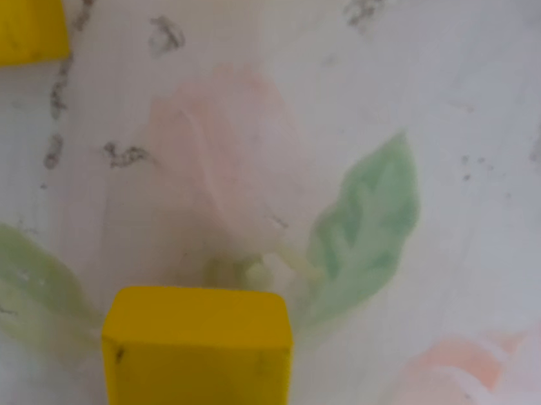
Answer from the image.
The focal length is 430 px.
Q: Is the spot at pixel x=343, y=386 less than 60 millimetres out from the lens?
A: no
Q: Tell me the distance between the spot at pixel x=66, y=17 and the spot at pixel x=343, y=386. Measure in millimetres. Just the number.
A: 87
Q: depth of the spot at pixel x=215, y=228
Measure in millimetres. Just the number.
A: 83
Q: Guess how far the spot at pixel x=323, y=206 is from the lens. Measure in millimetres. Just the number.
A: 84
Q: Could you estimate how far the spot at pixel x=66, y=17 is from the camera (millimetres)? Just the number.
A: 70
